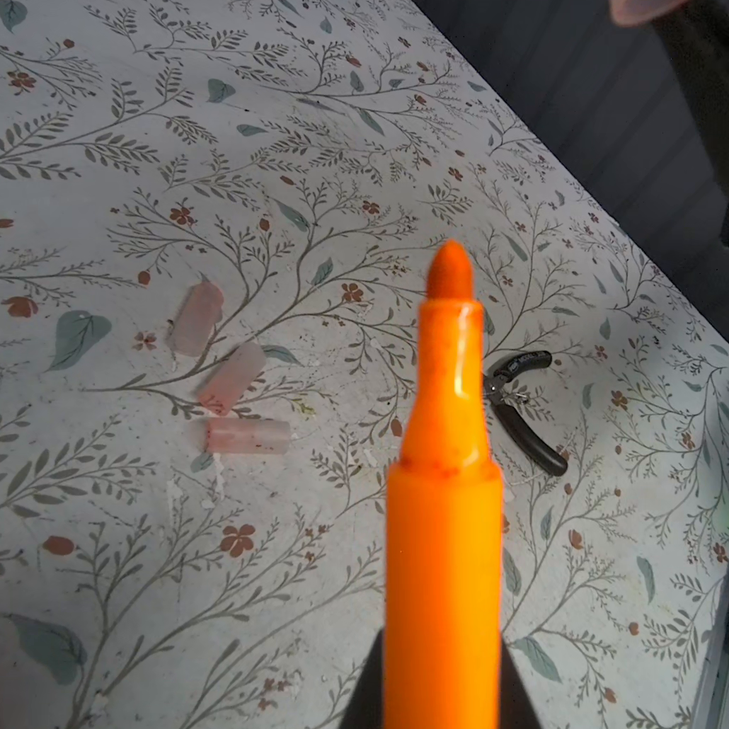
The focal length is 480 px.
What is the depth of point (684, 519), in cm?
35.5
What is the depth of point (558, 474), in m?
0.31
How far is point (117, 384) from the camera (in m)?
0.21
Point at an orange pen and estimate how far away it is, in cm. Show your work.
Location: (442, 635)
Endpoints: (386, 522), (500, 523)
Size in the image = √((500 - 386)² + (523 - 522)²) = 114 px
True size ≈ 1.4 cm
Distance = focal length × true size / size in the image = 480 × 1.4 / 114 = 5.9 cm
